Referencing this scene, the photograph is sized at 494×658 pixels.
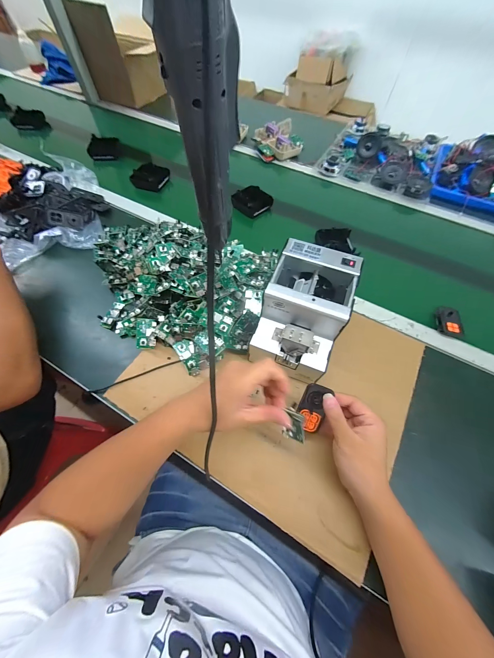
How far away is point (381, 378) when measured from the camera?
1.406 ft

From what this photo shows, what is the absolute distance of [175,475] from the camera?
49.3 cm

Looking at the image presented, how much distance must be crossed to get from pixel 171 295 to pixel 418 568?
0.50 metres

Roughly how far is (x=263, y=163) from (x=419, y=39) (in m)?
1.79

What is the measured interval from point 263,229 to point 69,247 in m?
0.49

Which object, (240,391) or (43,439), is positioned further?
(43,439)

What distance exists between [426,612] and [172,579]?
0.28m

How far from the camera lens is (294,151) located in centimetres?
79.6

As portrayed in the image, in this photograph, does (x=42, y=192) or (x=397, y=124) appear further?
(x=397, y=124)

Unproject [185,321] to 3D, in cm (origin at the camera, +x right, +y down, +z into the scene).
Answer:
(-11.0, -1.3, 42.9)

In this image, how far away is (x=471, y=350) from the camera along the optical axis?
463 millimetres

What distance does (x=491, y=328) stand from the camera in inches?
21.57

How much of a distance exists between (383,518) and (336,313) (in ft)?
0.81

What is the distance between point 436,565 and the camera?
25.3cm

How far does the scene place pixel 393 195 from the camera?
2.417ft

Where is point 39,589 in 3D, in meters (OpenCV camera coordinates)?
(-0.179, 0.224, 0.206)

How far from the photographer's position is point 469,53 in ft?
4.86

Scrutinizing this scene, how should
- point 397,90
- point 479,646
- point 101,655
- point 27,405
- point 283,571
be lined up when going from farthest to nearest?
1. point 397,90
2. point 27,405
3. point 283,571
4. point 479,646
5. point 101,655

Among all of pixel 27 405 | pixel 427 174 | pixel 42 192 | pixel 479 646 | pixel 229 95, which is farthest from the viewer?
pixel 427 174

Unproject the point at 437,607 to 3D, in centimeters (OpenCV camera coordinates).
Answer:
(18.6, 27.3, 23.4)

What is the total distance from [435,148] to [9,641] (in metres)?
1.32

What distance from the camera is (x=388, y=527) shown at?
0.27m

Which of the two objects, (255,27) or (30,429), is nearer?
(30,429)
